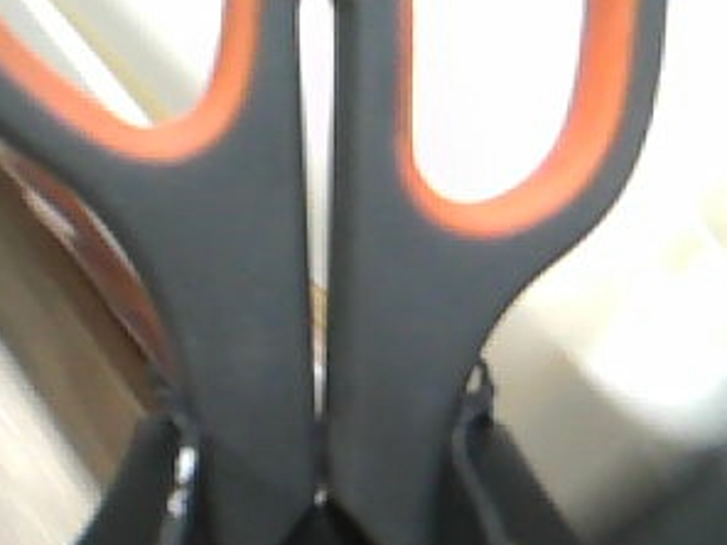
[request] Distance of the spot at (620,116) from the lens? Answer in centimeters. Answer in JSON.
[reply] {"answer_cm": 10.7}
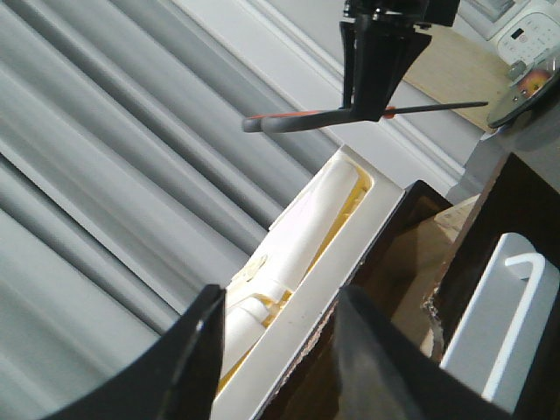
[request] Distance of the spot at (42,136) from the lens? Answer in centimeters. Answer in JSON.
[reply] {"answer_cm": 90.4}
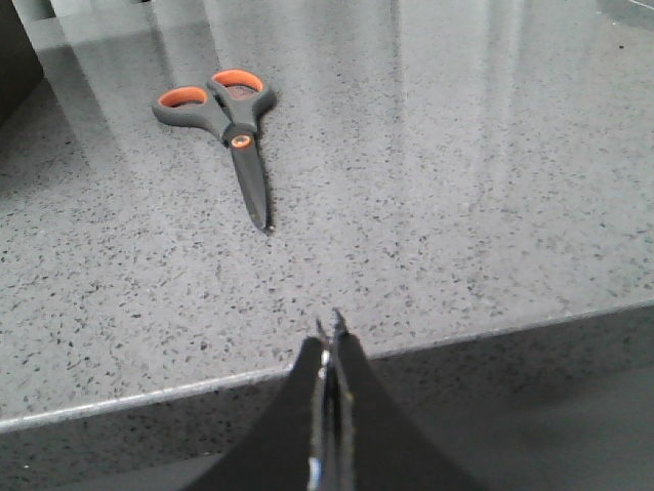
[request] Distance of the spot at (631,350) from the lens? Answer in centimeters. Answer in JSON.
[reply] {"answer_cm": 18.2}
